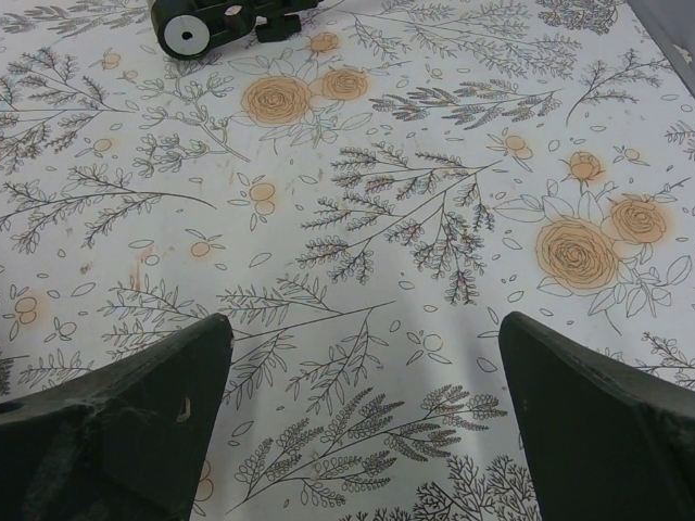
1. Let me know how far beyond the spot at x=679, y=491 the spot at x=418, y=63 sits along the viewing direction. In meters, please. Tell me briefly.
About 0.22 m.
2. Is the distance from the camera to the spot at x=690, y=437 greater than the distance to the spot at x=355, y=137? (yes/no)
no
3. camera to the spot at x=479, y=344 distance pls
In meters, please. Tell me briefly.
It's about 0.20 m away.
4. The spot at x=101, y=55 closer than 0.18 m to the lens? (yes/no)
no
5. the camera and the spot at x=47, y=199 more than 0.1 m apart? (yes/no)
yes
